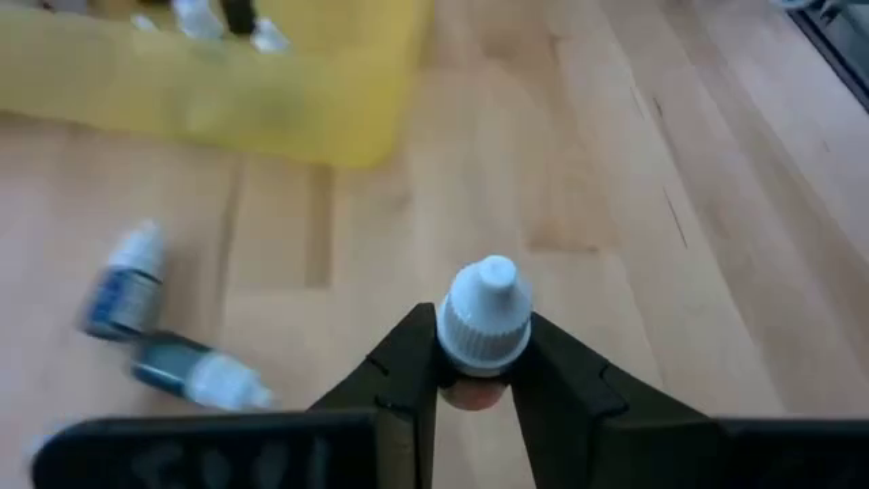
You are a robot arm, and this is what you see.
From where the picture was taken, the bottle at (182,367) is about 14.6 cm away.
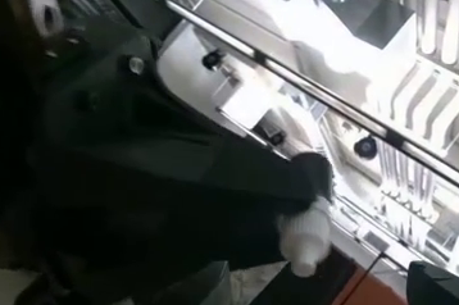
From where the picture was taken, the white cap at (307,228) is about 12.4 cm away.
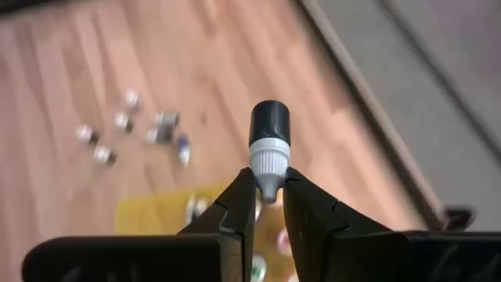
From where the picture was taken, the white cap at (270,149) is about 10.5 cm away.
